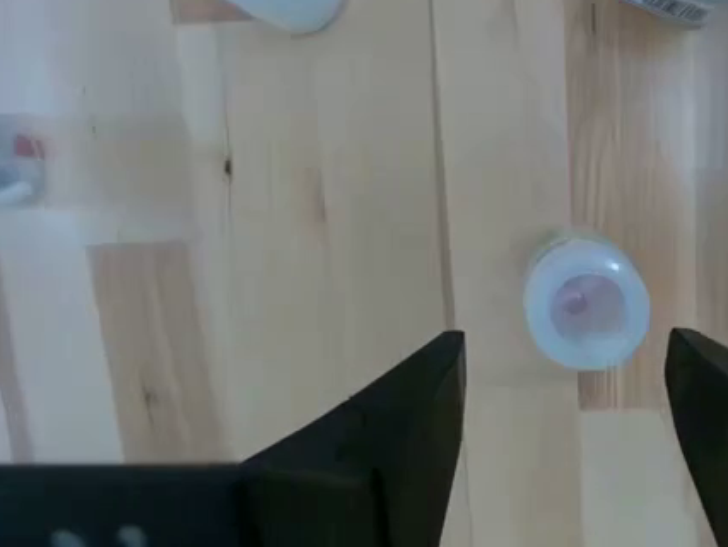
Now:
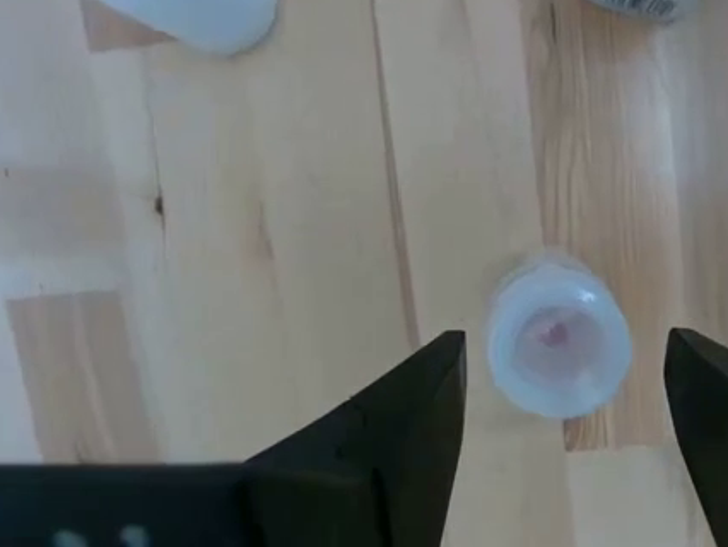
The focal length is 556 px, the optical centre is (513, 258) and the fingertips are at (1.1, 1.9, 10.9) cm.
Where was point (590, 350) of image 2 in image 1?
[614, 313]
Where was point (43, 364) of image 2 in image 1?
[117, 308]
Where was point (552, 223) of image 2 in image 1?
[581, 203]
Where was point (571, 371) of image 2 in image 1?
[595, 333]
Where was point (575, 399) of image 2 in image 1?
[595, 355]
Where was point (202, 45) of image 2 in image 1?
[281, 25]
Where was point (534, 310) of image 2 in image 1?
[568, 276]
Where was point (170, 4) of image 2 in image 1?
out of view
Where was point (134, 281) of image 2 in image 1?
[201, 235]
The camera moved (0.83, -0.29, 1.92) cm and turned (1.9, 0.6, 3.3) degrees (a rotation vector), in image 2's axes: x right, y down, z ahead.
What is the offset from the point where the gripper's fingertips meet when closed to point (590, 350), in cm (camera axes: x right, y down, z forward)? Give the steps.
Match in image 1: (614, 313)
Lens distortion: small
Without the rotation = (614, 313) rotated by (-1.9, -0.6, -3.3) degrees = (612, 326)
Parallax in y = 326 − 350 = -24 px
Pixels from centre = 326 − 258 = 68 px
Depth = (focal length × move down − pixels from centre × move ahead) / parallax = (556 × (-0.29) − 68 × 1.92) / (-24) = (-161.24 − 130.56) / (-24) = -291.8 / (-24) = 12.2 cm
Right of the camera = (x − centre x) × depth / focal length = (590 − 513) × 12.2 / 556 = 1.7 cm
Down from the camera = (y − centre y) × depth / focal length = (350 − 258) × 12.2 / 556 = 2.0 cm
From the fingertips = (right, down, depth) − fingertips = (1.7, 2.0, 12.2) − (1.1, 1.9, 10.9) = (0.6, 0.1, 1.3) cm
Between the fingers? maybe
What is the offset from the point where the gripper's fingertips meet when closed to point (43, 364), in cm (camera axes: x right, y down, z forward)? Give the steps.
Match in image 1: (117, 308)
Lens distortion: small
Without the rotation = (117, 308) rotated by (-1.9, -0.6, -3.3) degrees = (111, 350)
Parallax in x = 111 − 43 = 68 px
Pixels from centre = 111 − 513 = -402 px
Depth = (focal length × move right − pixels from centre × move ahead) / parallax = (556 × 0.83 − (-402) × 1.92) / 68 = (461.48 − (-771.84)) / 68 = 1233.32 / 68 = 18.1 cm
Right of the camera ≈ -15.5 cm
Down from the camera ≈ 3.5 cm
From the fingertips = (right, down, depth) − fingertips = (-15.5, 3.5, 18.1) − (1.1, 1.9, 10.9) = (-16.6, 1.6, 7.2) cm
Between the fingers? no
